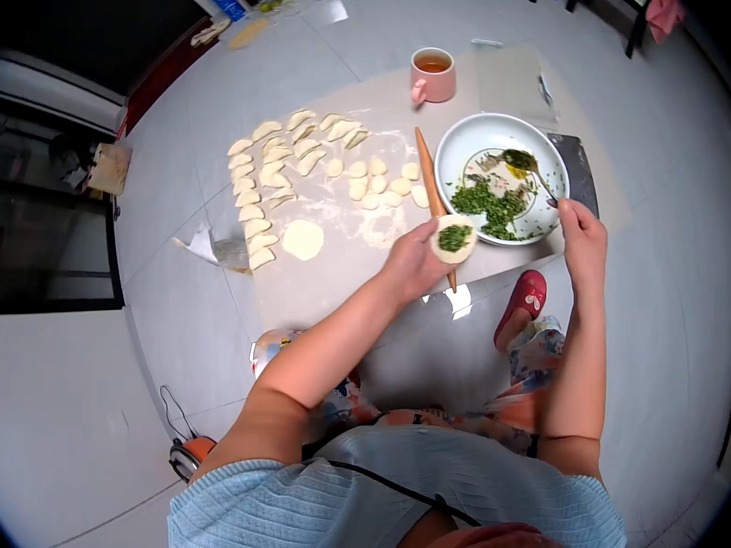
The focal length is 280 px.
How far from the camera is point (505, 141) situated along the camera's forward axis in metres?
0.45

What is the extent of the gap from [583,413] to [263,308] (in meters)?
0.58

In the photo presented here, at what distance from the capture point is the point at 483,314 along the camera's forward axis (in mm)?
784

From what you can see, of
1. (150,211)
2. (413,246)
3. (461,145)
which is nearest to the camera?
(413,246)

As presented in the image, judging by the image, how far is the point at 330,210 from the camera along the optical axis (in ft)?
1.75

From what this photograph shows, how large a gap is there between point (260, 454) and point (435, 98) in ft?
2.08

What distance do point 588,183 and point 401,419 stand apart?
1.910 feet

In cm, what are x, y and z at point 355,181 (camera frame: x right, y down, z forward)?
(-1.8, -17.4, 51.3)

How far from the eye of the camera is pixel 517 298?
72.1 centimetres

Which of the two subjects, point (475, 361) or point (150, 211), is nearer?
point (475, 361)

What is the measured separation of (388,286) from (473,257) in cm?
19.4

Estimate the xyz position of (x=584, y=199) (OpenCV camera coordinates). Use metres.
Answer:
(0.421, -0.145, 0.407)

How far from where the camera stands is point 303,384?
321 millimetres

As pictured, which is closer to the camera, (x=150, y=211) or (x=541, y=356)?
(x=541, y=356)

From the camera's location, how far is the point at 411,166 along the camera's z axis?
1.605ft

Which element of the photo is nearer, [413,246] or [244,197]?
[413,246]

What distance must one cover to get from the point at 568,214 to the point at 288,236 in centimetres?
48.7

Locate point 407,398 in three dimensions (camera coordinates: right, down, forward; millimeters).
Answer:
(132, 382, 806)

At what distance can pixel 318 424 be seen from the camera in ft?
1.34

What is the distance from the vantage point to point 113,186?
108.8cm

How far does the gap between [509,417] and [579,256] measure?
0.29 m

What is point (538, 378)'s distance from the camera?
38.3 centimetres

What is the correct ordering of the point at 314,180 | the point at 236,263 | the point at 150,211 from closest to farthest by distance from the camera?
the point at 314,180 → the point at 236,263 → the point at 150,211
